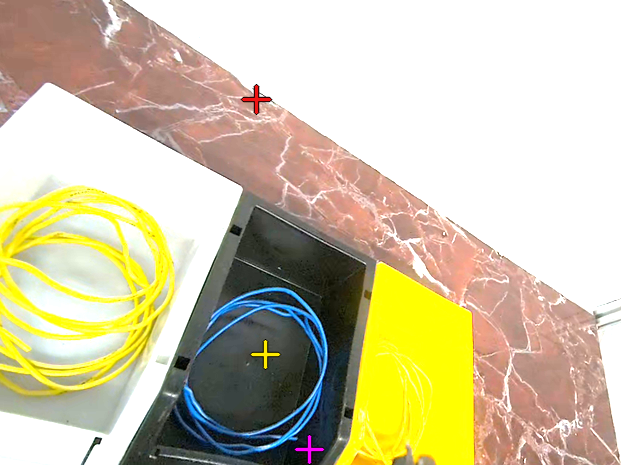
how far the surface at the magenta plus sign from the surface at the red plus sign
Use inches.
13.3 inches
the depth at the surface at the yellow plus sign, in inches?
13.9 inches
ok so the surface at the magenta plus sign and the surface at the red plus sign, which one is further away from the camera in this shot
the surface at the red plus sign
